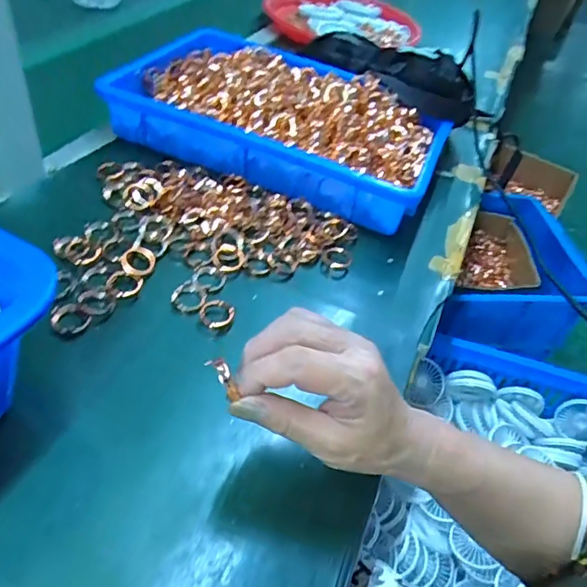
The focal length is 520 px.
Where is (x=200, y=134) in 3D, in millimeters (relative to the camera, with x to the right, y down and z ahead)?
(-94, -161, 525)

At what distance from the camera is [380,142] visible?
599 millimetres

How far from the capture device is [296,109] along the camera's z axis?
583mm

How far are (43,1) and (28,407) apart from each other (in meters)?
0.762

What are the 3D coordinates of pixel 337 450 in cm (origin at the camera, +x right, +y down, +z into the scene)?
(2.3, 8.4, 27.8)

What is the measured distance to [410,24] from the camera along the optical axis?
0.899 m

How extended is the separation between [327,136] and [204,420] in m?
0.356

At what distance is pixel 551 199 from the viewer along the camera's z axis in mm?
1717

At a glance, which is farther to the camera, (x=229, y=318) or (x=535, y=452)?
(x=535, y=452)

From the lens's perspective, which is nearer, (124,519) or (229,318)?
(124,519)

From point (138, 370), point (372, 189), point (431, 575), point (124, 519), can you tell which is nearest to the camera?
point (124, 519)

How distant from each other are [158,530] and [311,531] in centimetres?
9.5

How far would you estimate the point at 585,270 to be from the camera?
1222 mm

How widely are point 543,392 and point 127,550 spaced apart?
81.5 cm

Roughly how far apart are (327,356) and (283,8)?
792 mm

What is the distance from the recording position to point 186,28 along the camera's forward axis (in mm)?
1253

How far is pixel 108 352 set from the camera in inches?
15.46

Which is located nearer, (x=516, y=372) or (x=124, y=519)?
(x=124, y=519)

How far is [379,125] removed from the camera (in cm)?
60.6

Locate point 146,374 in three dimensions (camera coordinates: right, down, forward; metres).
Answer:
(-0.109, 0.060, 0.386)

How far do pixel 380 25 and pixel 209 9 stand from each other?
0.516 metres

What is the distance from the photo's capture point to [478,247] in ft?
4.482

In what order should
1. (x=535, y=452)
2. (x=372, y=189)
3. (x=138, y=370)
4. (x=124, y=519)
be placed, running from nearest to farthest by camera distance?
1. (x=124, y=519)
2. (x=138, y=370)
3. (x=372, y=189)
4. (x=535, y=452)
